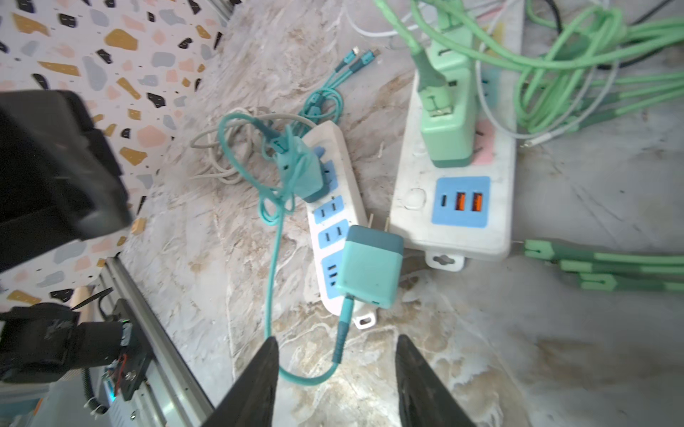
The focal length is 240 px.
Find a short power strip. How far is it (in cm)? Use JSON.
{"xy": [336, 212], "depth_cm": 22.1}
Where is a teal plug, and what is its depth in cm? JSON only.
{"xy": [374, 248], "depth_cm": 16.5}
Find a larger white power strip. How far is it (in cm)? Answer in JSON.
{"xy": [452, 205], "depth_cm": 16.4}
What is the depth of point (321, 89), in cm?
32.6
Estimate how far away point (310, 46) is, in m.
0.391
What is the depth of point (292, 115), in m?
0.323
